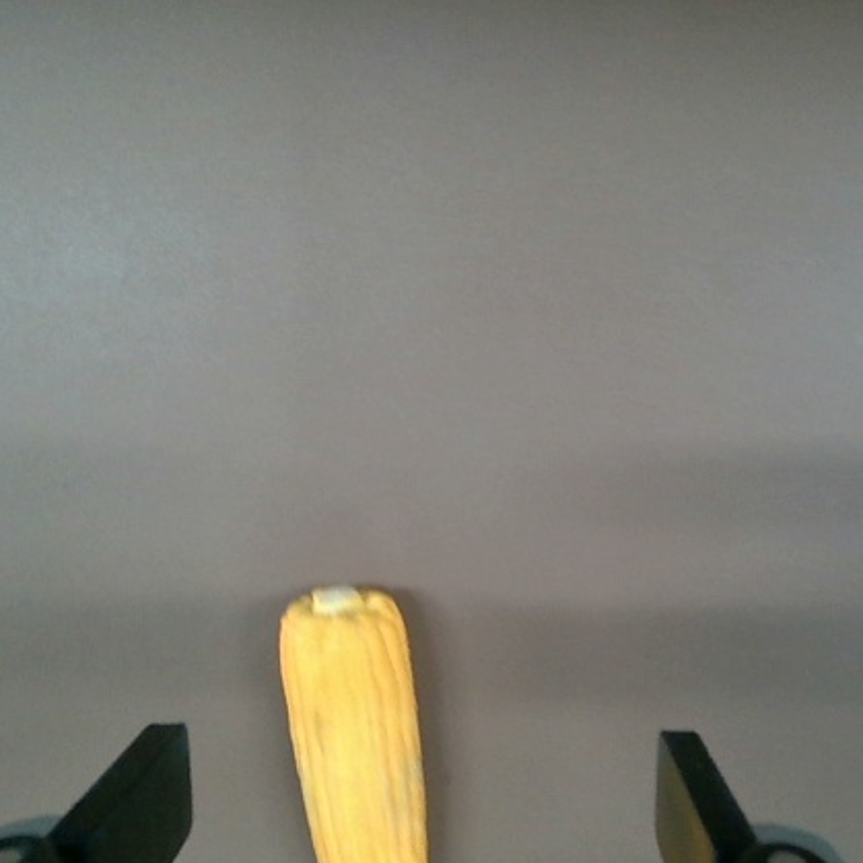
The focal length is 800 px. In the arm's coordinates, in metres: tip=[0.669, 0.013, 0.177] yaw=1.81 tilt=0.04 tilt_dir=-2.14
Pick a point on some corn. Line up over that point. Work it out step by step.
Corn: pixel (357, 765)
Going straight down, the gripper lands at: (464, 560)
Error right in the picture ≈ -0.041 m
Error up in the picture ≈ -0.071 m
Picture right, in the arm's axes = (cos(yaw), sin(yaw)) = (cos(1.81), sin(1.81)) = (-0.237, 0.972)
Picture up, in the arm's axes = (-sin(yaw), cos(yaw)) = (-0.972, -0.237)
Move = error right × picture right + error up × picture up = -0.041 × (-0.237, 0.972) + (-0.071) × (-0.972, -0.237) = (0.079, -0.023) m
New position = tip + move = (0.669, 0.013) + (0.079, -0.023) = (0.748, -0.010) m
Distance to move = √(0.079² + (-0.023)²) = 0.082 m
Lined up to begin with (within 0.02 m)? 0.082 ≥ 0.02, so no
